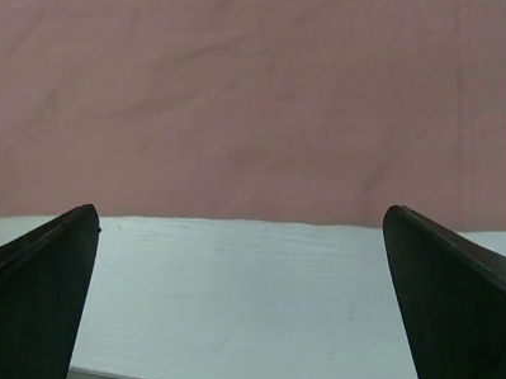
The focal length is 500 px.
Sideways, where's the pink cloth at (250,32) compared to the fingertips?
0.4 centimeters to the right
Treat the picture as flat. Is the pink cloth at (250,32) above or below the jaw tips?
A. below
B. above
B. above
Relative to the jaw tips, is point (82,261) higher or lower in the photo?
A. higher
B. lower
B. lower
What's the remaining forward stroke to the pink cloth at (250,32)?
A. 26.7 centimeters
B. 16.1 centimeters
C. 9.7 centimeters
B. 16.1 centimeters
